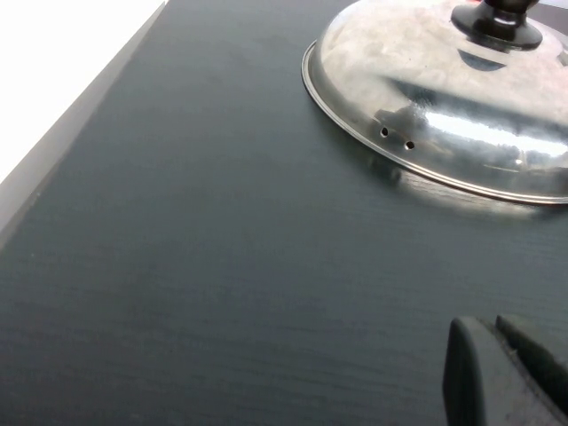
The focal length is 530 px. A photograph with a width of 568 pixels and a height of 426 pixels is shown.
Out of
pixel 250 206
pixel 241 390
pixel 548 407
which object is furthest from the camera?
pixel 250 206

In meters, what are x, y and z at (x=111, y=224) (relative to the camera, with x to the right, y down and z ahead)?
(-0.079, 0.002, 0.250)

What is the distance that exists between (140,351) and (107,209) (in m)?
0.081

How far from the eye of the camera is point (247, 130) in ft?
1.077

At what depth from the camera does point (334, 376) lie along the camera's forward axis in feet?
0.695

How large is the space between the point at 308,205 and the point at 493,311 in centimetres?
10.4

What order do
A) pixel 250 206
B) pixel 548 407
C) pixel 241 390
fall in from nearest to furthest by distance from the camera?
1. pixel 548 407
2. pixel 241 390
3. pixel 250 206

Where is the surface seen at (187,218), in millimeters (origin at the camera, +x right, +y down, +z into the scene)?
(-45, -1, 262)

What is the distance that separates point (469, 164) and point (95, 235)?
0.695 ft

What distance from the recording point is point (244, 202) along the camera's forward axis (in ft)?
0.911

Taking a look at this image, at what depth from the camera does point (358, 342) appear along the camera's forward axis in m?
0.226

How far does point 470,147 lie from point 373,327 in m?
0.141

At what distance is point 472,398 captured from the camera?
0.299ft

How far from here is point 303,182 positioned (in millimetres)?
300

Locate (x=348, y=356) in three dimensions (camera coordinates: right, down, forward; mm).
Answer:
(28, 56, 220)

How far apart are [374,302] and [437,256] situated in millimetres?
52

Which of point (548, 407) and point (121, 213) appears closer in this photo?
point (548, 407)

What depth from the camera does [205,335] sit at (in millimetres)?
216

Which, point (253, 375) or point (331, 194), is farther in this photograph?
point (331, 194)

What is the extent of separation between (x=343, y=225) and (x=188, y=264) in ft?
0.280

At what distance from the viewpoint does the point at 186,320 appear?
0.219 m

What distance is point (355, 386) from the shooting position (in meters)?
0.210

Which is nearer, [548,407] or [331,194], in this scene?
[548,407]
